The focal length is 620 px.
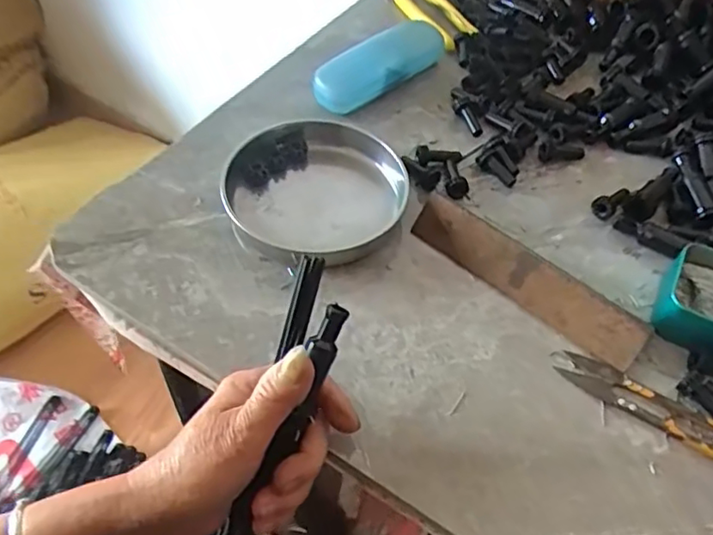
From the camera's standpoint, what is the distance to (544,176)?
1.791 ft

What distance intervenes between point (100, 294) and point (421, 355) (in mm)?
234

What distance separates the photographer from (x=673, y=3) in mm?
665

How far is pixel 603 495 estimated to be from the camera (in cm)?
37.1

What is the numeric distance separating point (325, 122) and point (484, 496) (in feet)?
1.077

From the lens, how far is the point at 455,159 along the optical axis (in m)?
0.541

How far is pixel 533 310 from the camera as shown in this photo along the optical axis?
44.7 cm

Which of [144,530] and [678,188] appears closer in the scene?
[144,530]

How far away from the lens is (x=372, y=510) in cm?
111.8

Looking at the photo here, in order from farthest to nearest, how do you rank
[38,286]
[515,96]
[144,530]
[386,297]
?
[38,286], [515,96], [386,297], [144,530]

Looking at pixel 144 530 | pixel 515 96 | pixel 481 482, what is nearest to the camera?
pixel 144 530

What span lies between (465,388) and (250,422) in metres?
0.149

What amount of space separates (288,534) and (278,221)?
2.509 ft

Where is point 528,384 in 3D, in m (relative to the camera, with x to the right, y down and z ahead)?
(0.114, 0.078, 0.415)

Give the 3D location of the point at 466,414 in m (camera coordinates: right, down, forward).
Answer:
(0.070, 0.094, 0.399)

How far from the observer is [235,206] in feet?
1.631

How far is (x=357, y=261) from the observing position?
1.545ft

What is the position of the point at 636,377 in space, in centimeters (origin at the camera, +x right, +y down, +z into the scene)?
(19.1, 7.5, 42.6)

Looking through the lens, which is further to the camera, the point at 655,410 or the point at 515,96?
the point at 515,96

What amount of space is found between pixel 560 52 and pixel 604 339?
0.349 metres

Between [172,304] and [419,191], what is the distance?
0.217 meters

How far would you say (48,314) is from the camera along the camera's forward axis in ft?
4.280

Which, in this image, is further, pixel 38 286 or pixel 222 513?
pixel 38 286
